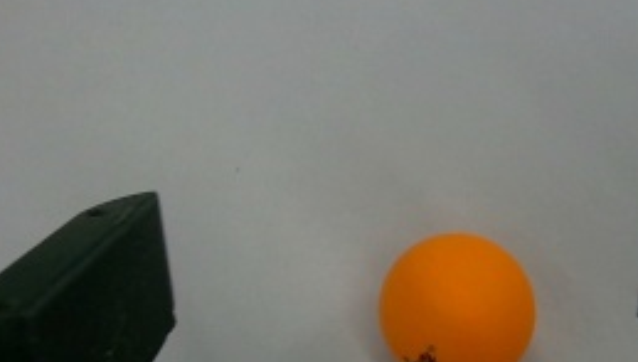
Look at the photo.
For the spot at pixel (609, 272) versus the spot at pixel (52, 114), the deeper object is the spot at pixel (52, 114).
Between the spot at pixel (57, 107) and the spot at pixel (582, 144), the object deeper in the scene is the spot at pixel (57, 107).
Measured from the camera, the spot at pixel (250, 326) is 0.162 m away.
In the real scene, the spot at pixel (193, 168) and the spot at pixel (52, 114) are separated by 0.057 m, point to point.
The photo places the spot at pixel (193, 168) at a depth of 0.184 m.
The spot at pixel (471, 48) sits 0.185 m from the camera.
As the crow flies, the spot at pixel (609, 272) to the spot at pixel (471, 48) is 0.087 m.
